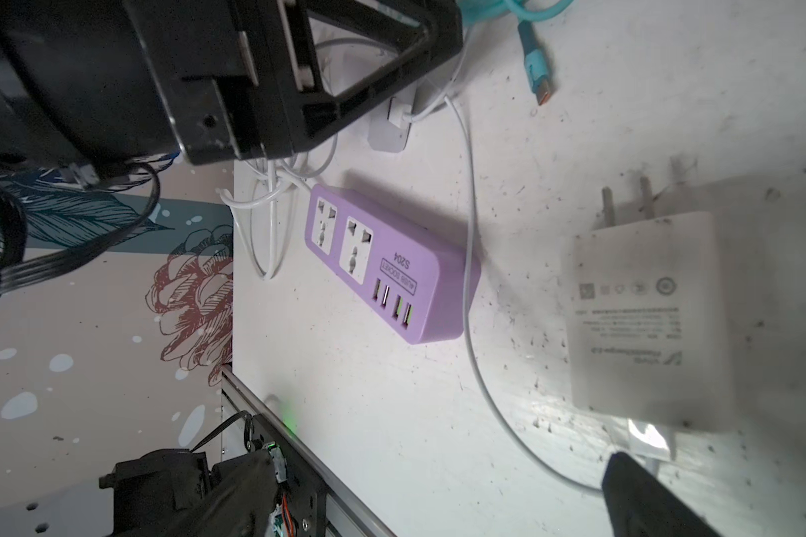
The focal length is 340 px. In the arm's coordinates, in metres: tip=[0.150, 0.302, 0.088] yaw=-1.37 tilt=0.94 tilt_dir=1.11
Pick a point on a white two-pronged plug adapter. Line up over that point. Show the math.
White two-pronged plug adapter: pixel (648, 320)
Where the gripper would land: (568, 405)
Offset right in the image ≈ 0.039 m
Offset up in the image ≈ 0.038 m
Image right, in the arm's axes = (cos(yaw), sin(yaw)) = (cos(-1.37), sin(-1.37)) = (0.199, -0.980)
Image up, in the arm's axes = (-sin(yaw), cos(yaw)) = (0.980, 0.199)
Move = offset right * image right + offset up * image up = 0.039 * (0.199, -0.980) + 0.038 * (0.980, 0.199) = (0.045, -0.031) m
Goal = tip + move = (0.150, 0.302) + (0.045, -0.031) = (0.195, 0.271) m
Length of the move = sqrt(0.045^2 + (-0.031)^2) = 0.055 m
Lined up before the move (within 0.02 m)? 0.055 >= 0.02, so no
